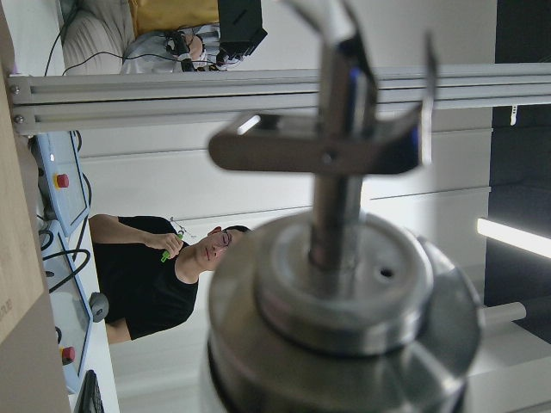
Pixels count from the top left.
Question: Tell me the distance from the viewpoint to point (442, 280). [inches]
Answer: about 6.3 in

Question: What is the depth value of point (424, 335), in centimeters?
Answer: about 14.4 cm

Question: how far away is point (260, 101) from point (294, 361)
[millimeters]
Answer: about 437 mm

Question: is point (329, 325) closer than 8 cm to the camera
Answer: no

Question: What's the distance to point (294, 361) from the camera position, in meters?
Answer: about 0.134 m

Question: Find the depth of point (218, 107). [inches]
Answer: about 20.1 in

